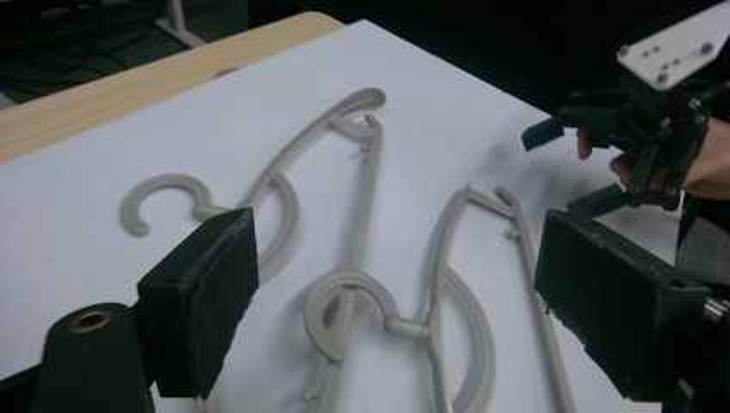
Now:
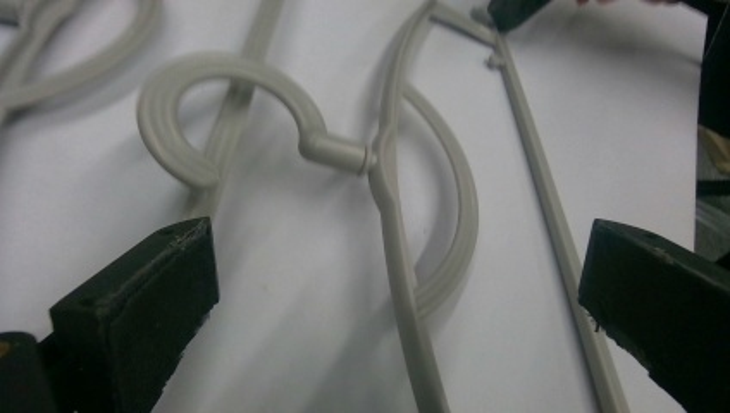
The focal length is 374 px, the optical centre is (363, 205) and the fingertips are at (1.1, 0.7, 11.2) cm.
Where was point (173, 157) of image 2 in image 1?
[322, 344]
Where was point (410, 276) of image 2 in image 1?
[449, 410]
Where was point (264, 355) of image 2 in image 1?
out of view
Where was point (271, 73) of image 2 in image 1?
[367, 279]
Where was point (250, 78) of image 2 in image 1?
[356, 284]
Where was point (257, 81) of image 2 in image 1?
[359, 285]
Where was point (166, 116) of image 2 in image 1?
[316, 317]
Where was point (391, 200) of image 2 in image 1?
[438, 359]
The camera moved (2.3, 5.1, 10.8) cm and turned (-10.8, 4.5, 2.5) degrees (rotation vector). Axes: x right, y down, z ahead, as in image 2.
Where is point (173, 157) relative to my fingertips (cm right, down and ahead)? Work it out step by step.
Same point in image 1: (322, 344)
Lens distortion: small
Corrected for the turn = (322, 344) rotated by (10.8, -4.5, -2.5) degrees = (299, 271)
Shift in x = 299 - 173 = 126 px
Pixels from centre = 299 - 363 = -64 px
Depth = (focal length * move right - pixels from centre * move ahead) / shift = (374 * 2.3 - (-64) * 10.8) / 126 = (860.2 - (-691.2)) / 126 = 1551.4 / 126 = 12.3 cm
Right of the camera = (x - centre x) * depth / focal length = (173 - 363) * 12.3 / 374 = -6.2 cm
Down from the camera = (y - centre y) * depth / focal length = (157 - 205) * 12.3 / 374 = -1.6 cm
Offset = (right, down, depth) - fingertips = (-6.2, -1.6, 12.3) - (1.1, 0.7, 11.2) = (-7.3, -2.3, 1.1) cm
If I closed now, would that point be between the fingertips? no
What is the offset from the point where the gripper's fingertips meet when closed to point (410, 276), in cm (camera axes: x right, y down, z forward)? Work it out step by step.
Same point in image 1: (449, 410)
Lens distortion: too large to triangulate
Depth ≈ 14.5 cm
Right of the camera = (x - centre x) * depth / focal length = (410 - 363) * 14.5 / 374 = 1.8 cm
Down from the camera = (y - centre y) * depth / focal length = (276 - 205) * 14.5 / 374 = 2.8 cm
Offset = (right, down, depth) - fingertips = (1.8, 2.8, 14.5) - (1.1, 0.7, 11.2) = (0.7, 2.1, 3.3) cm
If I closed now, would that point be between the fingertips? no
